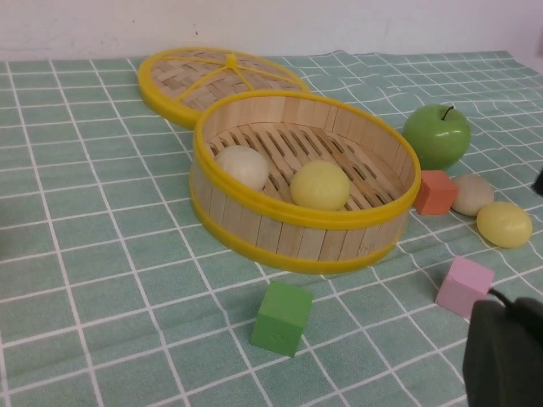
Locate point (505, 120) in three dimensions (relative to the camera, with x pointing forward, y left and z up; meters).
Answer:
(0.780, -0.366, 0.130)

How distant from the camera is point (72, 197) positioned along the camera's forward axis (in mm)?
454

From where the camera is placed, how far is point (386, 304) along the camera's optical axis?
412mm

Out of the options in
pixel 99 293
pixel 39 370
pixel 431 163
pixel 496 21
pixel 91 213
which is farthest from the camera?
pixel 496 21

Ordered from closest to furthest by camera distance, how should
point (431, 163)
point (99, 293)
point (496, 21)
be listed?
1. point (99, 293)
2. point (431, 163)
3. point (496, 21)

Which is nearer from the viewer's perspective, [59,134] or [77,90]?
[59,134]

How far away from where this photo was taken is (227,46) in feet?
2.533

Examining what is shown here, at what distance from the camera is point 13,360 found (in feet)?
1.060

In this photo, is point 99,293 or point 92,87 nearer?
point 99,293

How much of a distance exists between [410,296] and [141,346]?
0.219 m

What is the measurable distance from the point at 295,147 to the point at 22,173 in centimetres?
25.7

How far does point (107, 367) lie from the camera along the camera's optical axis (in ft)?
1.082

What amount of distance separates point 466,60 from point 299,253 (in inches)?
29.32

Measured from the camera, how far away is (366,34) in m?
0.872

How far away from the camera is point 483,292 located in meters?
0.394

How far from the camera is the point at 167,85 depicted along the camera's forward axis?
0.632 metres

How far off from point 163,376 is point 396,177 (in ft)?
0.966

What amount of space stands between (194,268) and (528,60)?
99.5 cm

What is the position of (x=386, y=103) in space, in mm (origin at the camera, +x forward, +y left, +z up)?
(740, -168, 146)

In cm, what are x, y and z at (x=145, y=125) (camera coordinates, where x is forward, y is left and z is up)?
(57.1, 13.7, 8.5)

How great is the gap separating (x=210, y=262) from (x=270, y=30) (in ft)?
1.590

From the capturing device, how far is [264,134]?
1.806ft

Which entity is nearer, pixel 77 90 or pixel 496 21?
pixel 77 90
